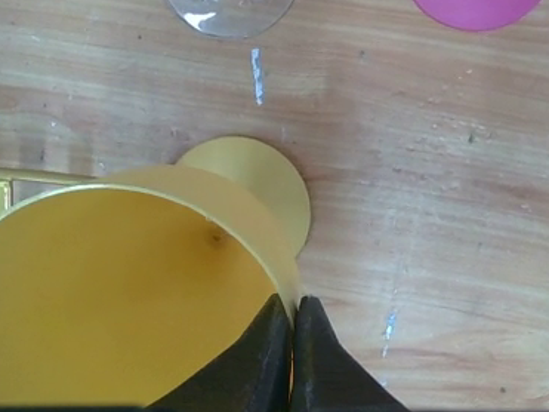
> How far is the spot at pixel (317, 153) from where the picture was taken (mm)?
284
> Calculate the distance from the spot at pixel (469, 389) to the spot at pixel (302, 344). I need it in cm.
22.4
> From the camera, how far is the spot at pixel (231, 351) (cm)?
10.5
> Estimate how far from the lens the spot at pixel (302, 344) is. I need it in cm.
10.8
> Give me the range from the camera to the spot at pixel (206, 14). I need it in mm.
277
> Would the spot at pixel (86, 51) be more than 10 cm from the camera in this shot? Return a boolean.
true
